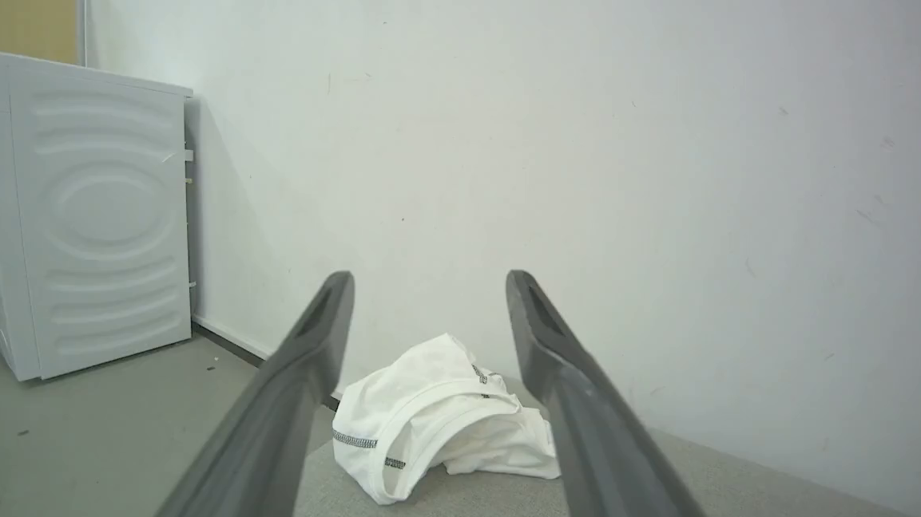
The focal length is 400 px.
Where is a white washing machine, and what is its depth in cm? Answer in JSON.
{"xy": [79, 220], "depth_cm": 109.0}
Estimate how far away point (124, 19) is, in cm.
155.2
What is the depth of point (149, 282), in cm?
128.2
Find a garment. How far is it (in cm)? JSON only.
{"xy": [438, 419], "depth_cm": 38.0}
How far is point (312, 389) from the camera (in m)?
0.076
